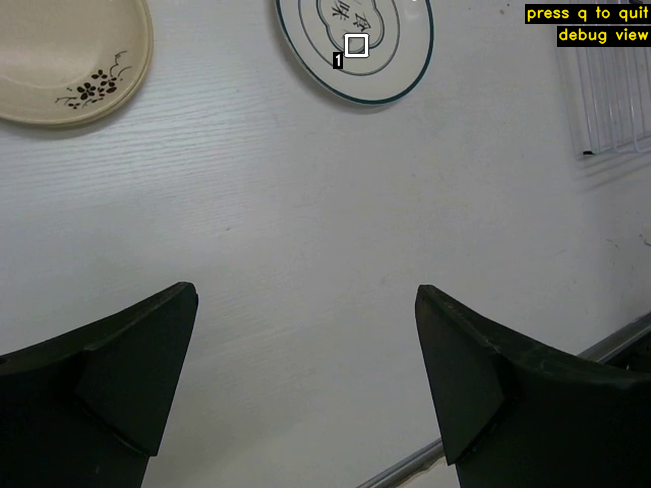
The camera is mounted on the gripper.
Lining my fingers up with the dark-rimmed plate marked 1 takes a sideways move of 4.2 centimetres to the right.
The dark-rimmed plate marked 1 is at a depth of 40.1 centimetres.
